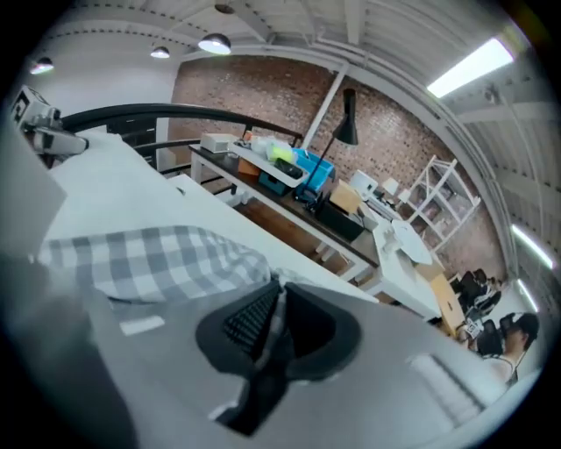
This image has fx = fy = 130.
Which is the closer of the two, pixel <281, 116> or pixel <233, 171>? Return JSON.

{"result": "pixel <233, 171>"}

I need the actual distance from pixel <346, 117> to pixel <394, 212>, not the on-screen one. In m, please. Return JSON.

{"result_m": 1.91}

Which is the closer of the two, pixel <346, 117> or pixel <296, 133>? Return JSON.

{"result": "pixel <346, 117>"}

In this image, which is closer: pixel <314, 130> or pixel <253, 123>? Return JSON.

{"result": "pixel <253, 123>"}

